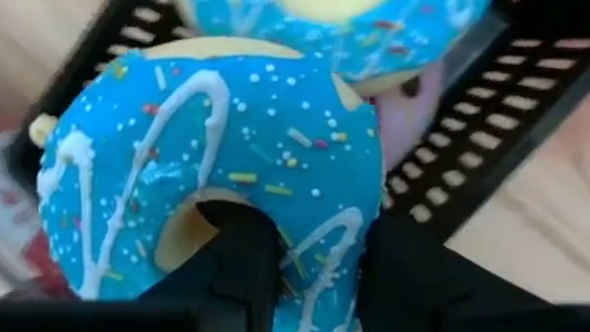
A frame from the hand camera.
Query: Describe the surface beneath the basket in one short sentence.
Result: It is a pale, light-brown surface that looks like wood.
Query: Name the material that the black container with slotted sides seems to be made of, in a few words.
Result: Black plastic
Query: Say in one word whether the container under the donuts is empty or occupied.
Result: Occupied
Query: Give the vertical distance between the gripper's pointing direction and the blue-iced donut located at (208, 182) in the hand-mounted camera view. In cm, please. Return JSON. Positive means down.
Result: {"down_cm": -1.8}
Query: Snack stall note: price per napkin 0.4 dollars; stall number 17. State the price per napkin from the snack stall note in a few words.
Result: 0.4 dollars
